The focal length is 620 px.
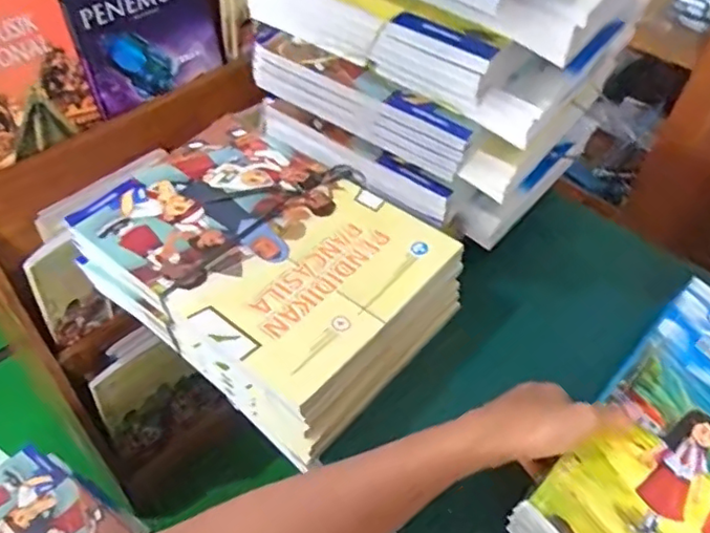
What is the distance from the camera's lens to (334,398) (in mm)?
465

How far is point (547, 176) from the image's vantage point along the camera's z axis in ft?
2.079

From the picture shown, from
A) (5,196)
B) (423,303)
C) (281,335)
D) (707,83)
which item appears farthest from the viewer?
(707,83)

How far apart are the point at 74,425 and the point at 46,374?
132mm

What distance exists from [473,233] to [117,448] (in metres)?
0.707

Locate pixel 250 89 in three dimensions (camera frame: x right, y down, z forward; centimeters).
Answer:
(-17.2, -28.9, 100.5)

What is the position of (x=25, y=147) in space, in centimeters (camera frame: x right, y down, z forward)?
(-45.3, -16.4, 83.0)

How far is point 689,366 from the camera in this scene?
0.505 m

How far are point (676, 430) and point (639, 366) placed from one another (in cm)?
5.2

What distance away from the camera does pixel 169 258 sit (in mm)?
519

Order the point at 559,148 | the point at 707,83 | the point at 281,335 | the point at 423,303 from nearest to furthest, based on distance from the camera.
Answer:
1. the point at 281,335
2. the point at 423,303
3. the point at 559,148
4. the point at 707,83

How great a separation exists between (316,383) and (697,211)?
735 millimetres

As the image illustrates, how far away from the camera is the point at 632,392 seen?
476 millimetres

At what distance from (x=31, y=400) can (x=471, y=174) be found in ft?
3.859

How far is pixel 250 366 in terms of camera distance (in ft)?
1.505

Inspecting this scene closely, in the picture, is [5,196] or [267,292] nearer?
[267,292]

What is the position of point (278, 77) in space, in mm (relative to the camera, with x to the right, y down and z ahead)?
(-70, -172, 561)

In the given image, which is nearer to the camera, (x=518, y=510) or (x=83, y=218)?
(x=518, y=510)

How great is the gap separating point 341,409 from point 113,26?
667 mm

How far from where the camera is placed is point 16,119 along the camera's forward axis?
0.793m

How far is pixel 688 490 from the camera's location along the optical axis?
44.3 cm

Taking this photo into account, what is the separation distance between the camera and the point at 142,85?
913 mm
